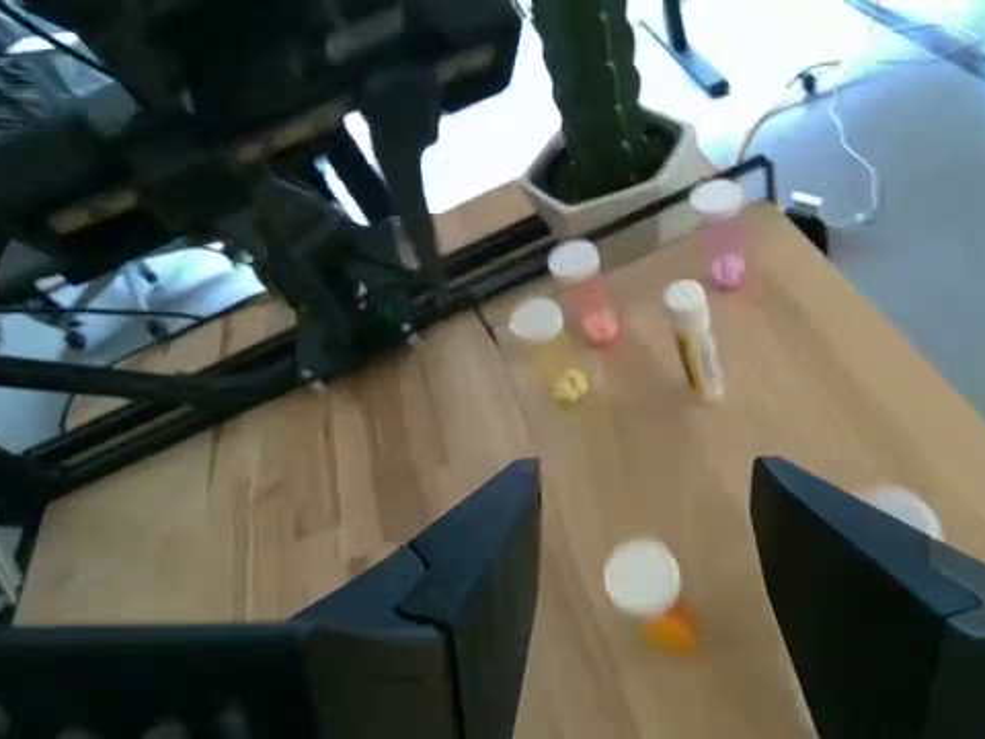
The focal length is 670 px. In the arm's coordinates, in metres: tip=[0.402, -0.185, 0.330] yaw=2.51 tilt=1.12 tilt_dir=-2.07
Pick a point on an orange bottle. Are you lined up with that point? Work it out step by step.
Orange bottle: pixel (643, 592)
Spot straight below the gripper: below the picture
Error right in the picture ≈ -0.028 m
Error up in the picture ≈ 0.039 m
Picture right, in the arm's axes = (cos(yaw), sin(yaw)) = (cos(2.51), sin(2.51)) = (-0.807, 0.590)
Picture up, in the arm's axes = (-sin(yaw), cos(yaw)) = (-0.590, -0.807)
Move = error right × picture right + error up × picture up = -0.028 × (-0.807, 0.590) + 0.039 × (-0.590, -0.807) = (0.000, -0.048) m
Target = tip + move = (0.402, -0.185) + (0.000, -0.048) = (0.402, -0.233) m
Length of the move = √(0.000² + (-0.048)²) = 0.048 m
Lined up (within 0.02 m)? 0.048 ≥ 0.02, so no
